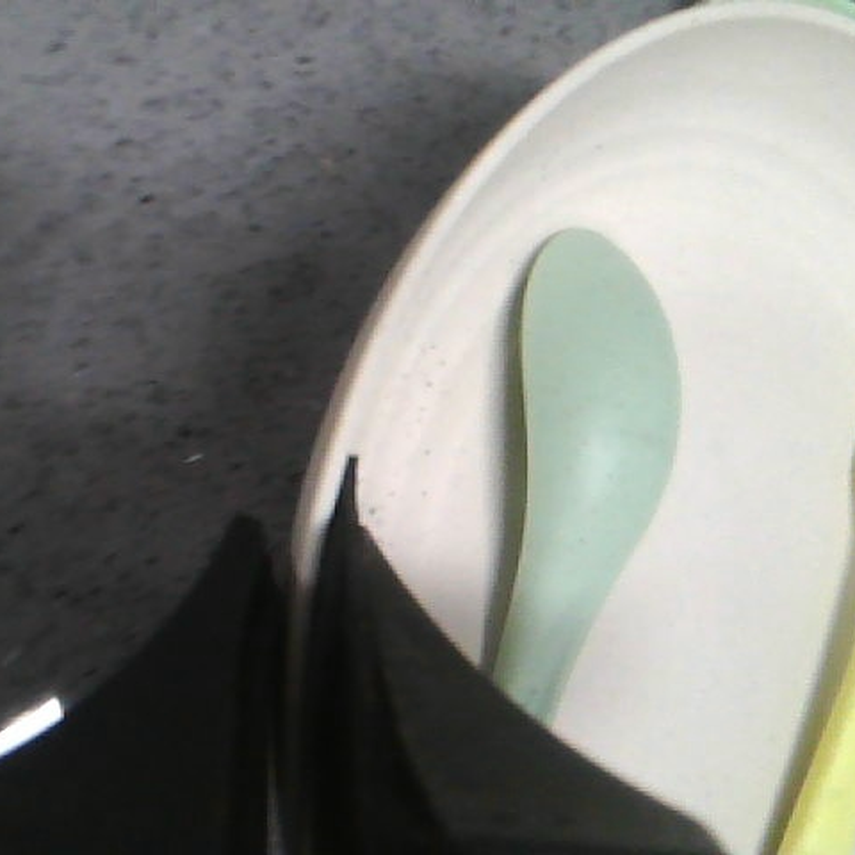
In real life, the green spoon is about 86 mm long.
